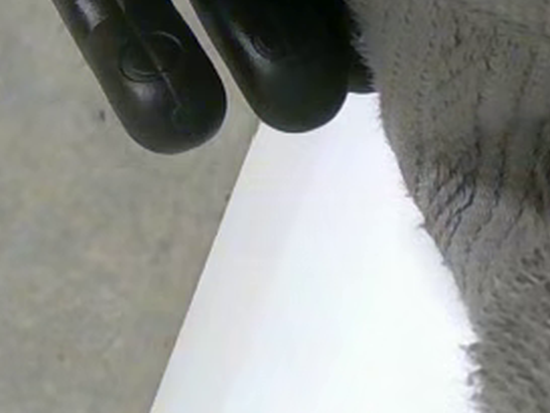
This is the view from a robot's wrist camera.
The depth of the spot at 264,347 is 39.1 cm.
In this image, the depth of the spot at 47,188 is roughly 53.3 cm.
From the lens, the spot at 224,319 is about 47.1 cm away.
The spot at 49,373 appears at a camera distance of 55.1 cm.
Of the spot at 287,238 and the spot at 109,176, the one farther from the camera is the spot at 109,176.
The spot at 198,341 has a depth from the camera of 51.3 cm.
